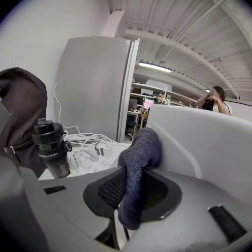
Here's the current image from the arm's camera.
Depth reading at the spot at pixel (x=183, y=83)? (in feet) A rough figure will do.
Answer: 9 feet.
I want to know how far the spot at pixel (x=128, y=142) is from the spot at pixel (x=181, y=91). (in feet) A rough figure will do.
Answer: 12 feet.
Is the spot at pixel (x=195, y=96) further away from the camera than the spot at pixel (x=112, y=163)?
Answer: Yes.
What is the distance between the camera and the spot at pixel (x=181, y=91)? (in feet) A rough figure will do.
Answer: 10 feet.
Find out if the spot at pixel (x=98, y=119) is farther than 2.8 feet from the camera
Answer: No.
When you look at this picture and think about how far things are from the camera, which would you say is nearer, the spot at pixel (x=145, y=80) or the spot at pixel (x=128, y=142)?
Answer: The spot at pixel (x=128, y=142).
